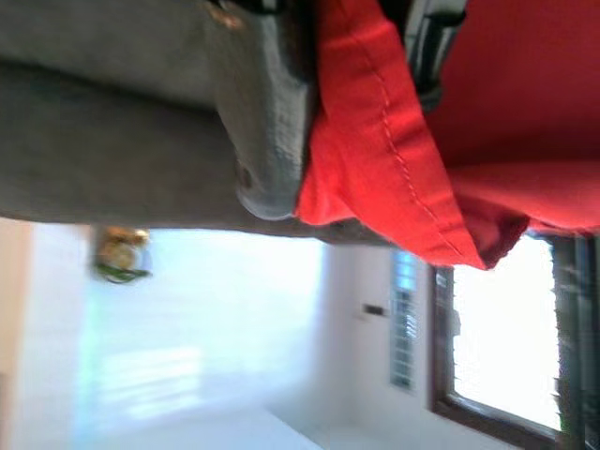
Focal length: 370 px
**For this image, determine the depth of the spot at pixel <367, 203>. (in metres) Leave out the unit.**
0.068

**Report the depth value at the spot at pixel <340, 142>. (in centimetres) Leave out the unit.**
6.4

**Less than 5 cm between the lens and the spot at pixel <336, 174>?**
no

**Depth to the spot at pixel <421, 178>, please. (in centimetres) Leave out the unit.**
6.2

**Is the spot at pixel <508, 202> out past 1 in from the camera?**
yes

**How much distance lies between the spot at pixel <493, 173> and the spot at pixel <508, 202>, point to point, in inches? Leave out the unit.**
0.3

